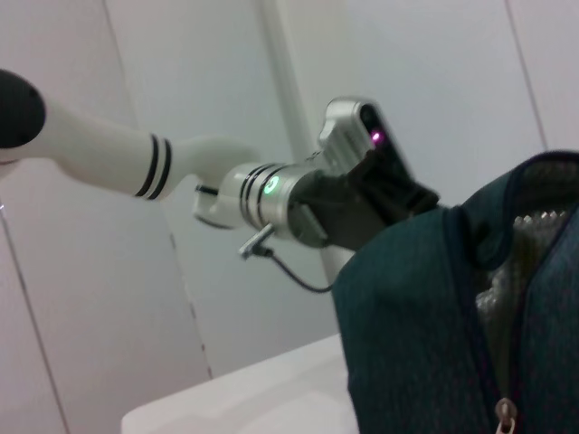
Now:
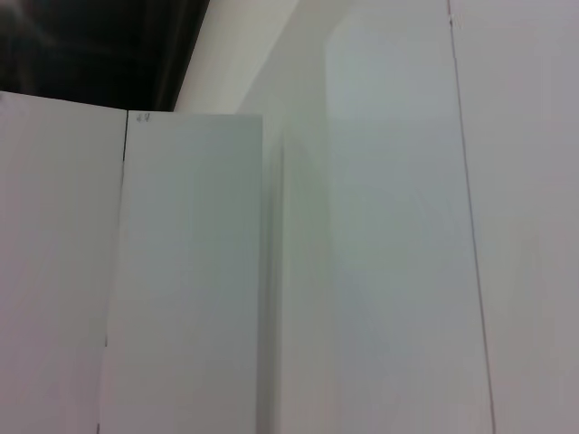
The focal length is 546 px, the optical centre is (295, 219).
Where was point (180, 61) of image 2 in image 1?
out of view
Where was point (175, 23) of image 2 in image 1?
out of view
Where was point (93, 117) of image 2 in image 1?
out of view
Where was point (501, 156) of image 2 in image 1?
out of view
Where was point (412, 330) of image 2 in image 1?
[433, 38]
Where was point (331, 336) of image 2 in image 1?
[356, 82]
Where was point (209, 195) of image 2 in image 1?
out of view
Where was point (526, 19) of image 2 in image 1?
out of view
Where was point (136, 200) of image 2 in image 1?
[124, 18]
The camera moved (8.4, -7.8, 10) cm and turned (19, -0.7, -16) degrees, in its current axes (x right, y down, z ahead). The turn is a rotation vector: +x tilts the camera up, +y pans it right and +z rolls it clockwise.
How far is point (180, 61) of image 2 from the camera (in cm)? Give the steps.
Same point in image 1: out of view, so can't triangulate
Depth ≈ 344.1 cm
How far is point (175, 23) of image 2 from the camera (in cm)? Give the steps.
Same point in image 1: out of view, so can't triangulate
Depth ≈ 335.5 cm
